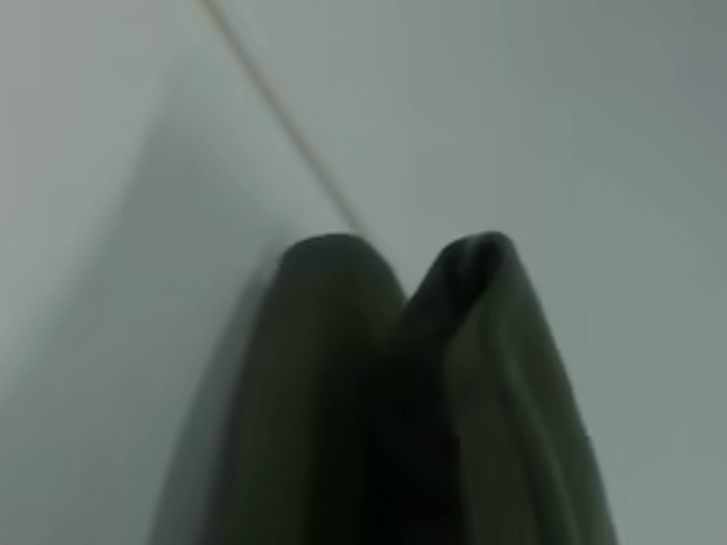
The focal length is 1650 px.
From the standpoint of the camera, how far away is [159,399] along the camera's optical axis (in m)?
0.237

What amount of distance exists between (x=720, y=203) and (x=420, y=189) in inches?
10.47

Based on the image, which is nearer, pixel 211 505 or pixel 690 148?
pixel 211 505

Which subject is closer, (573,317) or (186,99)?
(186,99)

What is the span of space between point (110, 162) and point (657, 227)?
11.38 inches

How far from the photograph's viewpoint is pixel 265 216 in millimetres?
287

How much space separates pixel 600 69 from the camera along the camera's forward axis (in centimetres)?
51.6

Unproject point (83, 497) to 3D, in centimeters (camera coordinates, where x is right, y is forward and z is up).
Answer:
(-3.6, 21.3, -2.9)

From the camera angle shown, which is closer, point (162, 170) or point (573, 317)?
point (162, 170)

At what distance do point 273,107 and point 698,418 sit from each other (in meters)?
0.218

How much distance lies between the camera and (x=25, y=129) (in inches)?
9.18

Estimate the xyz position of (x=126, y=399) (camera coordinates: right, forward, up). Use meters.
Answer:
(-0.033, 0.230, -0.018)

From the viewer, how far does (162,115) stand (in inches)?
10.54

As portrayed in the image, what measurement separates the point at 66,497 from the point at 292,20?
0.142m

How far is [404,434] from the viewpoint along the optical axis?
256mm

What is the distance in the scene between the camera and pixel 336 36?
0.342 meters

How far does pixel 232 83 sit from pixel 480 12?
15.1 cm

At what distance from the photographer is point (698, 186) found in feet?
1.882

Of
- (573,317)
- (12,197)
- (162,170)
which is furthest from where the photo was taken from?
(573,317)

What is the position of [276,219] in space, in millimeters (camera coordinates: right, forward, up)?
(-15, 290, 9)

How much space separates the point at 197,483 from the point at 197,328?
2.7 cm

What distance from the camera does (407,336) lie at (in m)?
0.267

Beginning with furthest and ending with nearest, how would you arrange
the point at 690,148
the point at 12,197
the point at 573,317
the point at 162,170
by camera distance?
the point at 690,148 > the point at 573,317 > the point at 162,170 > the point at 12,197
